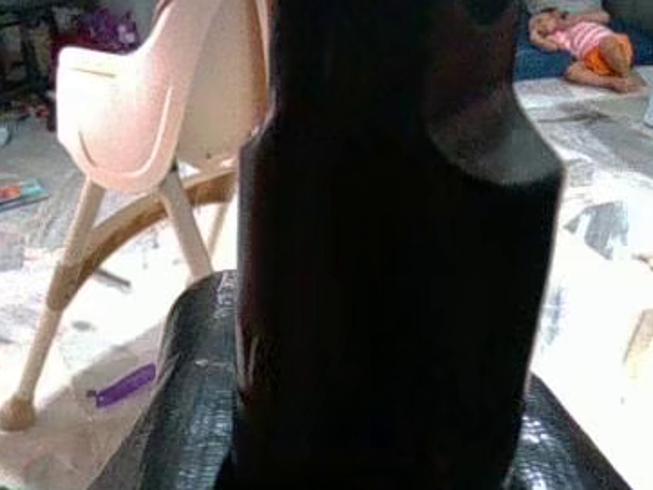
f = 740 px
the spot at (94, 131) range from camera:
920 mm
measured depth of the spot at (40, 451):
1183 mm
Euclidean distance the spot at (46, 395) to the spot at (98, 80):
667 mm
extra depth of the spot at (46, 395) over the spot at (73, 243):
272 mm
extra camera distance the spot at (98, 80) compared to the spot at (559, 169):
835 mm
the spot at (165, 0) distance from lens:
816 mm
